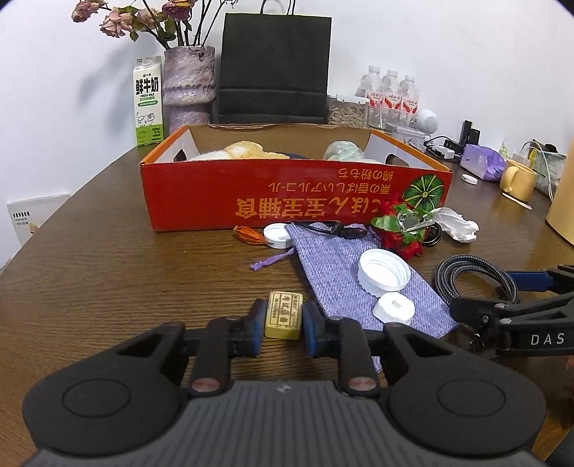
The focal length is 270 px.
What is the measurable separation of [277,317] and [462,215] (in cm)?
32.8

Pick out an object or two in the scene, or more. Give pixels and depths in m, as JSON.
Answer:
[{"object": "red box", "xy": [294, 194], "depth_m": 0.242}, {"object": "yellow eraser", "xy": [283, 316], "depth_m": 0.155}]

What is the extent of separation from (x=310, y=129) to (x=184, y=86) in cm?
32.4

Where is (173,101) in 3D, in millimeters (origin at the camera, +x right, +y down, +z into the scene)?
(-258, -320, 522)

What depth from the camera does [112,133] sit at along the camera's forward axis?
0.638 m

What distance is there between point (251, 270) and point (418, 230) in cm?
15.2

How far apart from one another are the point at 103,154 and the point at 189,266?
725 mm

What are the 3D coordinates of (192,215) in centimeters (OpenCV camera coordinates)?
(-8.6, -2.3, 24.0)

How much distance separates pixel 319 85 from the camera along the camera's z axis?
551 millimetres

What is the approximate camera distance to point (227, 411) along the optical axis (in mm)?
49

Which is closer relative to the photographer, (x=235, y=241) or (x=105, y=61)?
(x=235, y=241)

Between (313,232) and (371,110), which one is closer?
(313,232)

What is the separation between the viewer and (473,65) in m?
0.610

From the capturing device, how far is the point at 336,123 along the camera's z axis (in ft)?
2.022

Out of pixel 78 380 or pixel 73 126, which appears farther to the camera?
pixel 73 126

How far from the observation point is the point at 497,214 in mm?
354

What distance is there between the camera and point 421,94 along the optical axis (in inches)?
26.67

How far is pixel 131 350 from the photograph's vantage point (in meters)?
0.073
